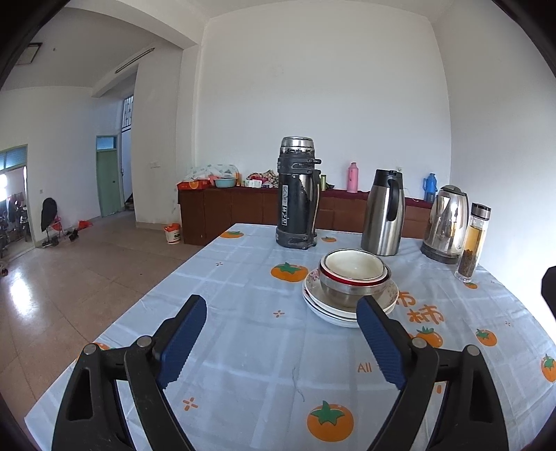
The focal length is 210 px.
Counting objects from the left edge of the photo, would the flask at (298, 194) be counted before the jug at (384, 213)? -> yes
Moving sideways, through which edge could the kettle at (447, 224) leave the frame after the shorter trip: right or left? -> right
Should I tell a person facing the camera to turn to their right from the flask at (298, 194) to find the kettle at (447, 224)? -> no
